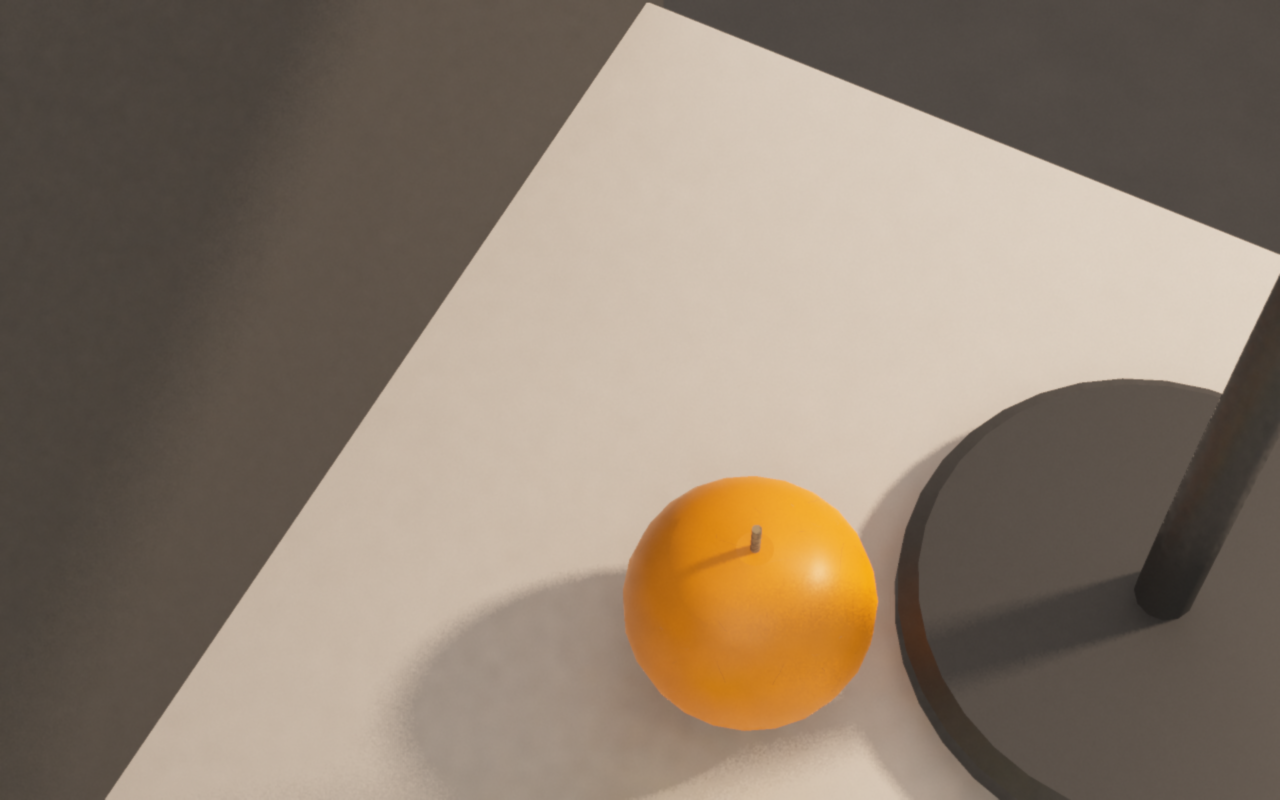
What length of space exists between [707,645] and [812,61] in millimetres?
1144

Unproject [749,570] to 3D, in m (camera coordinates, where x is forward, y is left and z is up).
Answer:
(0.535, -0.027, -0.041)

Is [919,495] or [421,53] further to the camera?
[919,495]

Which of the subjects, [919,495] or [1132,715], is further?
[919,495]

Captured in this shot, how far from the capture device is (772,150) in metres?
0.675

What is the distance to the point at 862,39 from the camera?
1.642 m

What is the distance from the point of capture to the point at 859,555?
1.807 feet

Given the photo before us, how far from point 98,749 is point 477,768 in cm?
9.6

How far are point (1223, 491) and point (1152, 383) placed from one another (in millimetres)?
101

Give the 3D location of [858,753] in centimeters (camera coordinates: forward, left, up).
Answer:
(57.4, -5.7, -9.2)

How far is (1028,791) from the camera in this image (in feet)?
1.813

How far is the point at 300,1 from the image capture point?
0.484m

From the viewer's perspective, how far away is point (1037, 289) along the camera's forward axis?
649 mm

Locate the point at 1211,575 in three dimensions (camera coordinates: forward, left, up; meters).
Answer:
(0.581, -0.150, -0.046)

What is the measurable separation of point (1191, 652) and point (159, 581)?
0.861 feet

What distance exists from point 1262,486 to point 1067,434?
53 millimetres

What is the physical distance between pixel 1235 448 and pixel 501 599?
0.663 ft

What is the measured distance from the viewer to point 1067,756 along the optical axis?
55.4 centimetres

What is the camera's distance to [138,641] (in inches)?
21.47

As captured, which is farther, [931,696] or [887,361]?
[887,361]

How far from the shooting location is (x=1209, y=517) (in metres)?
0.526
